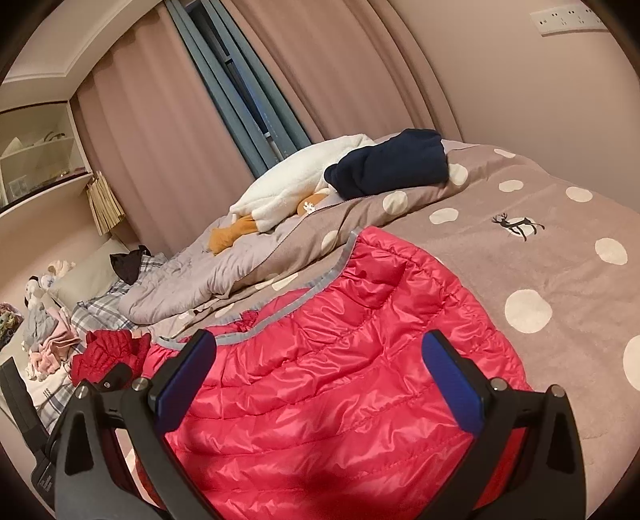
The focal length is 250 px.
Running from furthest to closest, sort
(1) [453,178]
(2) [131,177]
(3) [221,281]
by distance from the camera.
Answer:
(2) [131,177] > (3) [221,281] > (1) [453,178]

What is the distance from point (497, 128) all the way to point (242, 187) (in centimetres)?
137.5

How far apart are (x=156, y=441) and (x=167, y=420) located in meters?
0.020

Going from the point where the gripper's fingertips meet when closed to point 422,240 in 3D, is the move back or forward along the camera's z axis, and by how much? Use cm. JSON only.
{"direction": "forward", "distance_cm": 29.7}

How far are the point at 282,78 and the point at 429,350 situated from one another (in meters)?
1.330

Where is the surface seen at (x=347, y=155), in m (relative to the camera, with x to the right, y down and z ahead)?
(0.066, -0.268, 0.574)

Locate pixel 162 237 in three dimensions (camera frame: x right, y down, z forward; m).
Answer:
(-1.065, -0.167, 1.392)

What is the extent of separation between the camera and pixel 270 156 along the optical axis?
1198 millimetres

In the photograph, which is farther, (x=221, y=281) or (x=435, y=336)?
(x=221, y=281)

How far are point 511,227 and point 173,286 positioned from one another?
103.7 cm

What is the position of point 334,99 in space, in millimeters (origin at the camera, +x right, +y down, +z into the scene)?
(67, -830, 1050)

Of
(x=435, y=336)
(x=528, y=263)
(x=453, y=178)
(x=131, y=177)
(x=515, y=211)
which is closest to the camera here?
(x=435, y=336)

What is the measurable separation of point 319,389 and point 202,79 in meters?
1.524

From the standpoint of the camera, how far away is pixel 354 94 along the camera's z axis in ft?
3.402

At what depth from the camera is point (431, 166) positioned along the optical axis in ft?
1.599

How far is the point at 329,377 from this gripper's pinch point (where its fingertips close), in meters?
0.082

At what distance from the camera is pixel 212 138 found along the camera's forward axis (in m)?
1.146

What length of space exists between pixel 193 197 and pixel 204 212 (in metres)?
0.118

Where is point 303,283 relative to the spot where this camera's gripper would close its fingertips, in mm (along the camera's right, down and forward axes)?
(-37, 8, 372)

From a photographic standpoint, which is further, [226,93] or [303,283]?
[226,93]

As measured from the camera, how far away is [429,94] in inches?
39.79

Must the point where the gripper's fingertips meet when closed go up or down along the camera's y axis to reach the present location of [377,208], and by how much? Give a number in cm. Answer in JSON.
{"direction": "up", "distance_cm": 15.7}

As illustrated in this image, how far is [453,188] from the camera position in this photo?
0.496 metres

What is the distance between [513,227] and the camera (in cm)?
30.8

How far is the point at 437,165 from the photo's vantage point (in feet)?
1.584

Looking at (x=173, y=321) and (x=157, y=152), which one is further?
(x=157, y=152)

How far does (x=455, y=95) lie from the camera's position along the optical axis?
94.1cm
